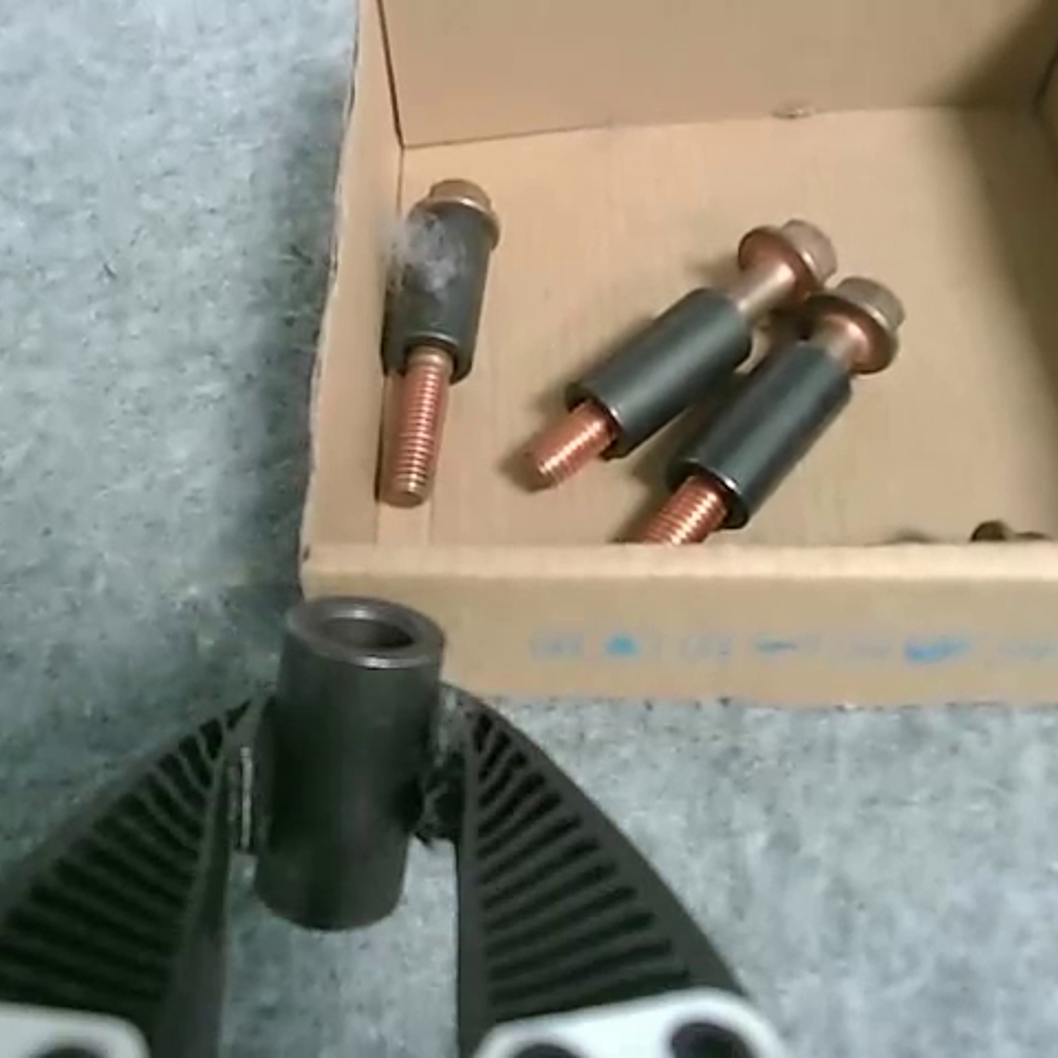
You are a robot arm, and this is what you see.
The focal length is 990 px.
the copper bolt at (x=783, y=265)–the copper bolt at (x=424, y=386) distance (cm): 7
